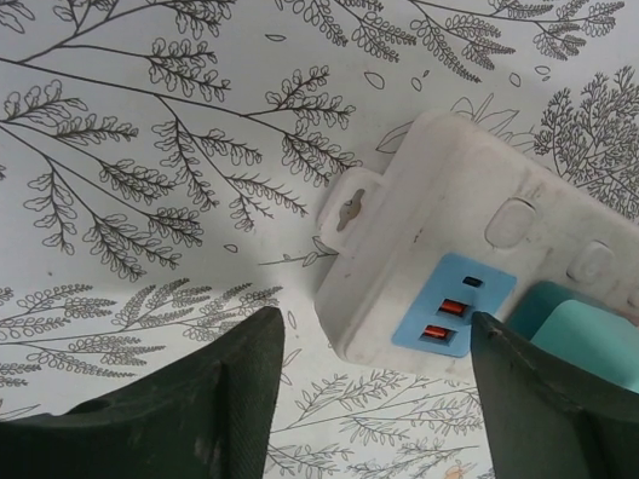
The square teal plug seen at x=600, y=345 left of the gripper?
No.
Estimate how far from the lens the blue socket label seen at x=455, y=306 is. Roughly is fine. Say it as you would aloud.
Fifteen centimetres.
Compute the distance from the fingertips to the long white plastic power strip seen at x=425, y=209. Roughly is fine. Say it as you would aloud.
Four centimetres.
